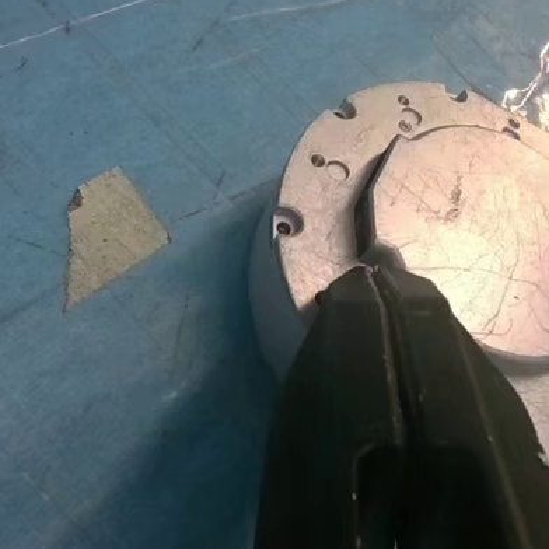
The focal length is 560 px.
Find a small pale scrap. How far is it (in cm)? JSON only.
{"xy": [115, 230], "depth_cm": 13.0}
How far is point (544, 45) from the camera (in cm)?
24.8
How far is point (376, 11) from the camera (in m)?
0.21
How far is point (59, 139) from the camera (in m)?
0.14
